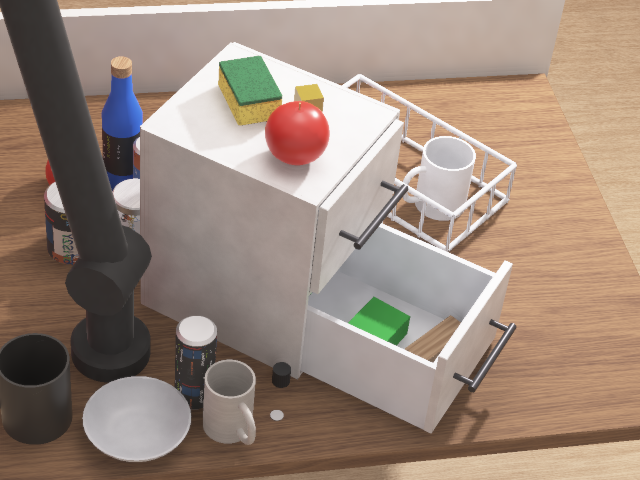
Operator: Who's closer to the camera, the point at (201, 156) or the mug near (443, 175)?
Robot: point at (201, 156)
Operator: Estimate how far the point at (382, 60) lies from the bottle near (120, 123) in the physical scene. I need it in feet. A rough figure will do. Leave out the unit.
Robot: 2
Operator: If I'm looking through this camera, how far away is the point at (493, 91)? I need it in feet. A rough figure will do. Leave out the unit.
Robot: 8
Operator: distance from camera to the can near (194, 357)? I need it in feet. A rough figure will do. Leave out the unit.
Robot: 6
Operator: I'd like the distance from the camera to the bowl near (136, 418). I need it in feet. A rough figure will do. Leave out the unit.
Robot: 6
Operator: Say the depth of the bottle near (120, 123). I need it in feet. A rough figure will do. Leave out the unit.
Robot: 7
